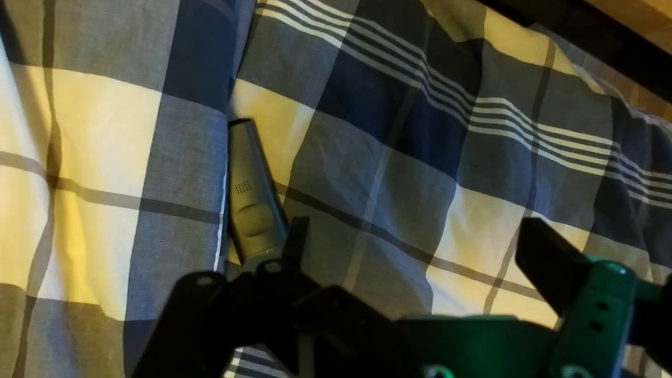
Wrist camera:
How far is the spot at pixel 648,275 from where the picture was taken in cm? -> 39.1 cm.
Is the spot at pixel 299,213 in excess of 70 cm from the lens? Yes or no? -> No.
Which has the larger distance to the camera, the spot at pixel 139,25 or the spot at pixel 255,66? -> The spot at pixel 255,66.
